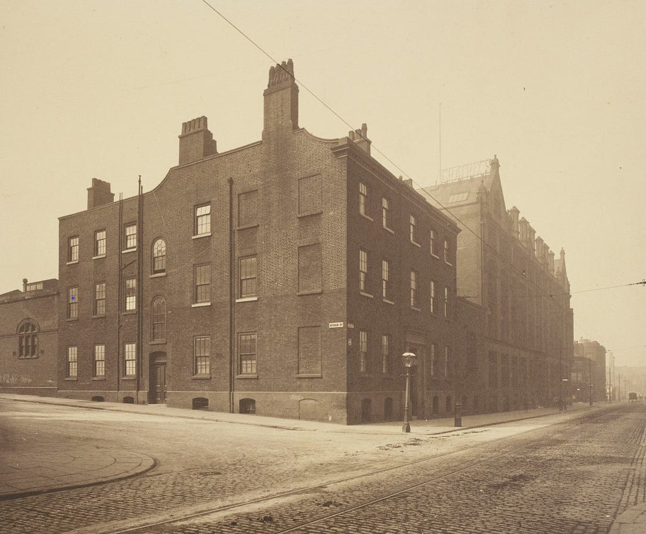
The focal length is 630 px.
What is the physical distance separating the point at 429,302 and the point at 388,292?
5.73m

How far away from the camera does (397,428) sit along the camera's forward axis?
83.8 feet

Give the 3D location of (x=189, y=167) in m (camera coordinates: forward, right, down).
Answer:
(33.41, -7.08, -5.29)

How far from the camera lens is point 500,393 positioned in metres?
50.7

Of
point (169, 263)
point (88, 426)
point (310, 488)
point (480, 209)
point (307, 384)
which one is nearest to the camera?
point (310, 488)

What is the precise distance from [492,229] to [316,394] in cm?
2955

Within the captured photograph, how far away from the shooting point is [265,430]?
22891 mm

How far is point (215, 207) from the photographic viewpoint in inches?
1256

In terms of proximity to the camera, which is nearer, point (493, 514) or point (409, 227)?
point (493, 514)

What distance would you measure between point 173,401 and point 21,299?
1704cm

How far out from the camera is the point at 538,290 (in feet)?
231

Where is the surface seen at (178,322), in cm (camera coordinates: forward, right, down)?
(3272, -753, 289)

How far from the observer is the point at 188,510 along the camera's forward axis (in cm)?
905

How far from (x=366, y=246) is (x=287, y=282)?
4009mm

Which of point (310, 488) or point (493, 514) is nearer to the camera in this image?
point (493, 514)

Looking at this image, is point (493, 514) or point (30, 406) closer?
point (493, 514)

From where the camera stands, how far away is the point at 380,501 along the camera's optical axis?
379 inches

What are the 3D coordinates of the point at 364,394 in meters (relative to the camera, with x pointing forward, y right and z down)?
(27.78, 1.82, 5.62)

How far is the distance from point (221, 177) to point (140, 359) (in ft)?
36.6

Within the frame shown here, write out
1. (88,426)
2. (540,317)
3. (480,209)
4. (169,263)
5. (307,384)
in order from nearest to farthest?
(88,426), (307,384), (169,263), (480,209), (540,317)

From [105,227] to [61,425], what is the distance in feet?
64.6

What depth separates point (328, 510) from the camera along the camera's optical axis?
8.88 metres

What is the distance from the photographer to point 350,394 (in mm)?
26531
